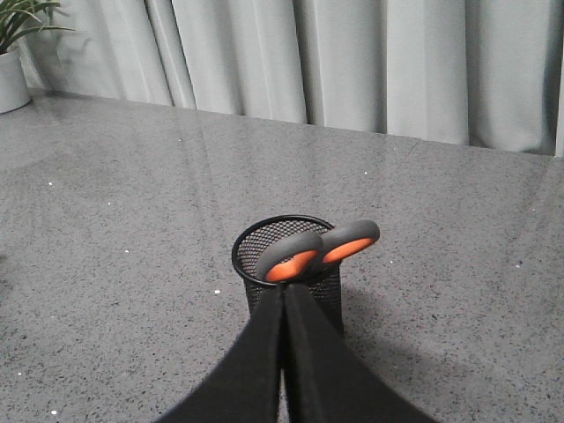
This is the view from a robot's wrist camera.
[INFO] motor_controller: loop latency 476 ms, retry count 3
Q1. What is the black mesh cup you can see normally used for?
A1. It is normally used for holding pens, pencils and other small desk items.

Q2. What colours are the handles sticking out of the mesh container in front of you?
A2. They are dark grey and orange.

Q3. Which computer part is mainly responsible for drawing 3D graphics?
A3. The graphics card (GPU).

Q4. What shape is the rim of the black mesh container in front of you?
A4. Round.

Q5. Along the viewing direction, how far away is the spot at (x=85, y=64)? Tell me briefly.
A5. It's 107.7cm away.

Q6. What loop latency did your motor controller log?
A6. The logged loop latency was 476 ms.

